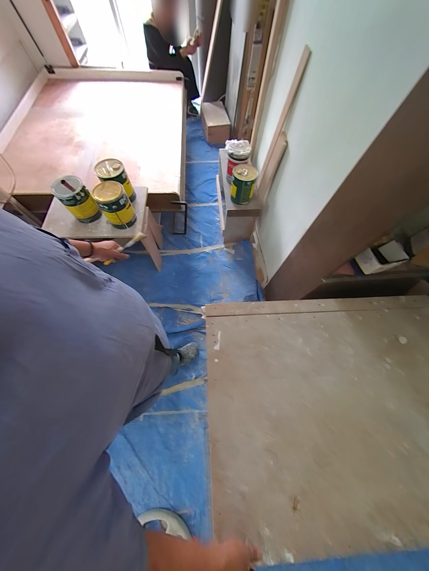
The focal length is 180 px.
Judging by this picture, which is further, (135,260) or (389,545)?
(135,260)

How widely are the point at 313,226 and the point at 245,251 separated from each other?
0.841m

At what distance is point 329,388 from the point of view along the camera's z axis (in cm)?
59.7

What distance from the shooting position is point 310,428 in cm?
54.9

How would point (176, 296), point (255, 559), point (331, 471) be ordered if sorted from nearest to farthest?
point (255, 559)
point (331, 471)
point (176, 296)

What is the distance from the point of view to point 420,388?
2.003 feet

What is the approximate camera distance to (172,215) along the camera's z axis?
174.3 cm

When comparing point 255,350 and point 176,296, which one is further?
point 176,296

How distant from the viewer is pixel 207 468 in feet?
3.595

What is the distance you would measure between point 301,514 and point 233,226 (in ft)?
4.967

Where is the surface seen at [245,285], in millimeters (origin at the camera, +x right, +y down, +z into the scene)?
(263, 4, 1541)

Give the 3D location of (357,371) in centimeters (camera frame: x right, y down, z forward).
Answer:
(48.4, 29.1, 62.5)

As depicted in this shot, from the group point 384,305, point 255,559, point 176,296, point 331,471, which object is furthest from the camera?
point 176,296

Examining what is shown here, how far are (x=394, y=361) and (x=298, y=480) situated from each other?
50.4 centimetres

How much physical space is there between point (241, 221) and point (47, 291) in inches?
55.76

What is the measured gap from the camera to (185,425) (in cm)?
120.0

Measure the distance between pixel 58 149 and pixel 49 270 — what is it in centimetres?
207.3

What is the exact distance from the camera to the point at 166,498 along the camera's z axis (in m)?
1.057

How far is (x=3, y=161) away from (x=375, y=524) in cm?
223.4

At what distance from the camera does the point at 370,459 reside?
20.14 inches

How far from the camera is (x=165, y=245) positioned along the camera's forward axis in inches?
67.76

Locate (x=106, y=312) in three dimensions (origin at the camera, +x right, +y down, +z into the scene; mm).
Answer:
(-166, 42, 284)

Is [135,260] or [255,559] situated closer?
[255,559]
